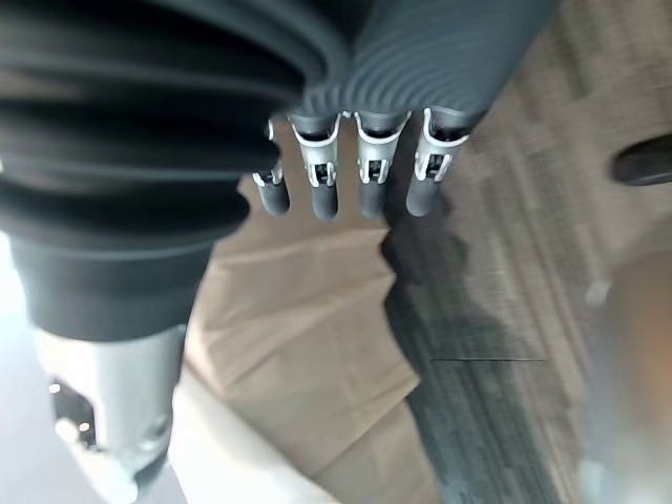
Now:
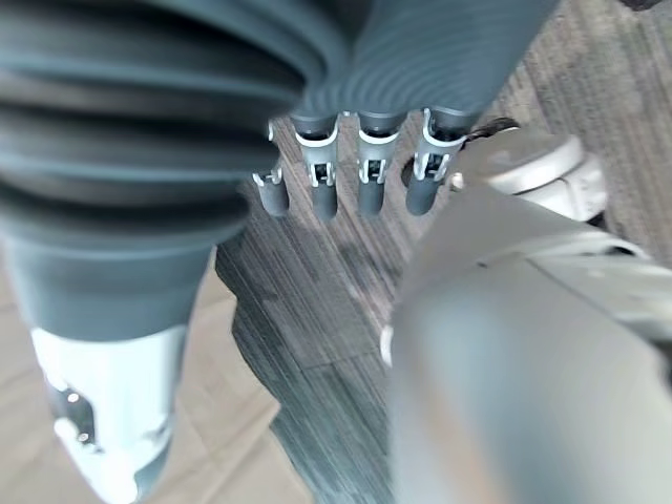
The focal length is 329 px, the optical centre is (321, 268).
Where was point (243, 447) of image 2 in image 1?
[383, 408]
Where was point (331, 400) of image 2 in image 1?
[457, 397]
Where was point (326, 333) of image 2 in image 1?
[467, 329]
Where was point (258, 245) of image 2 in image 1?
[414, 232]
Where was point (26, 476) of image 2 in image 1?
[237, 375]
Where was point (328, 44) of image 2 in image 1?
on the gripper
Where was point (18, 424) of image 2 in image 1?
[238, 336]
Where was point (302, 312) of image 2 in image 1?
[446, 304]
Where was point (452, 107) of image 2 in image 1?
on the gripper
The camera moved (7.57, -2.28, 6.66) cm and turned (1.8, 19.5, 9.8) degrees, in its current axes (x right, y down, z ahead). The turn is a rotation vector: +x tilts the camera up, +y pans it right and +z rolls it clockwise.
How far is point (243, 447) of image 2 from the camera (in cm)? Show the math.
Same point in image 1: (383, 408)
Lens distortion: small
With the camera's turn undone = (383, 408) rotated by (-1.8, -19.5, -9.8) degrees = (294, 415)
Shift in x = 294 - 243 = 51 px
Pixels from centre = 294 - 321 = -27 px
Depth = (focal length · move right - pixels from centre · move ahead) / shift = (329 · 7.57 - (-27) · 6.66) / 51 = (2490.53 - (-179.82)) / 51 = 2670.35 / 51 = 52.4 cm
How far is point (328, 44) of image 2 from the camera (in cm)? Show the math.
Same point in image 1: it moves with the camera, so can't triangulate
Depth ≈ 6.3 cm
